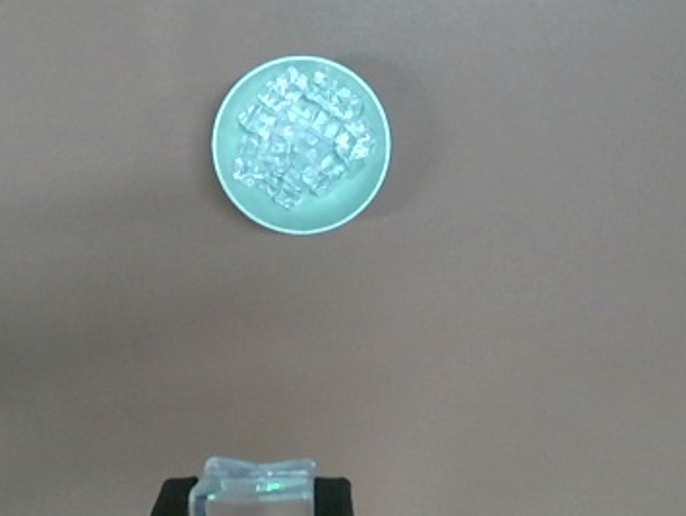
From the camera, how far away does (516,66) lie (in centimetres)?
60.1

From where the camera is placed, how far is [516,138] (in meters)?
0.616

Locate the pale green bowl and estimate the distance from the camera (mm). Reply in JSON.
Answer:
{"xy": [227, 175], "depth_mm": 575}

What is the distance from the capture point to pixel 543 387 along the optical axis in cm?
67.4

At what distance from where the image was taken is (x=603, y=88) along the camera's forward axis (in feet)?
1.993

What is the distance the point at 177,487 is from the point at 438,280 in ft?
1.670

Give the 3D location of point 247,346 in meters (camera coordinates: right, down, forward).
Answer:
(-0.085, 0.077, 0.658)

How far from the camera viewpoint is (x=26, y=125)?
1.978ft

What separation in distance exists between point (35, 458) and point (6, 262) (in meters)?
0.188

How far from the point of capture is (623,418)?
2.245 ft

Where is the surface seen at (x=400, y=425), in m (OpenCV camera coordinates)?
(0.051, 0.151, 0.681)

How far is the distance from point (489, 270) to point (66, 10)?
40.6cm

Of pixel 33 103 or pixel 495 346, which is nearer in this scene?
pixel 33 103

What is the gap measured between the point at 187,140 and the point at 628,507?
520 millimetres

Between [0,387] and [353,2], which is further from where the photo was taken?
[0,387]

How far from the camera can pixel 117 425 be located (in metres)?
0.675

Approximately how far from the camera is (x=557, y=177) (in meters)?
0.625
